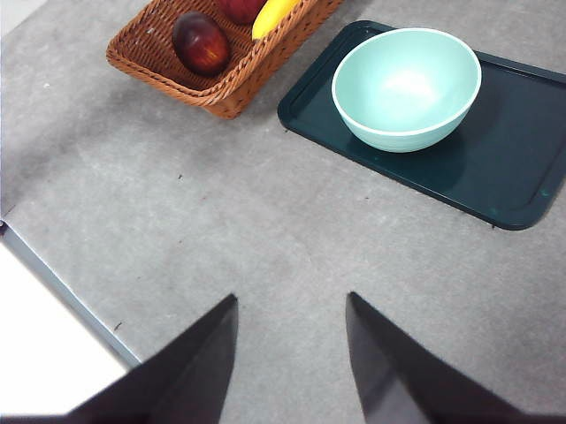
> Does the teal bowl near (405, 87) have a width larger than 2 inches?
yes
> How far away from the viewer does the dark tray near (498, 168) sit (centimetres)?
approximately 33.7 centimetres
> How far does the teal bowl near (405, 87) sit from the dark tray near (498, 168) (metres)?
approximately 0.119 metres
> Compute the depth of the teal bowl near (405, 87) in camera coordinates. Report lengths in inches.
approximately 15.5 inches
